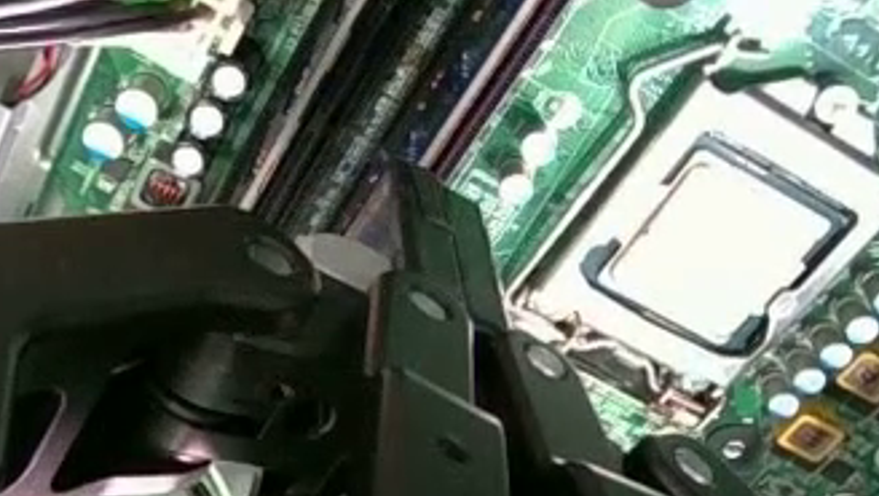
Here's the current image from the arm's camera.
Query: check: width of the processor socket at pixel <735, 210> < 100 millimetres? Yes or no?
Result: yes
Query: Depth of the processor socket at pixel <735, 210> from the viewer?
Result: 19.5 centimetres
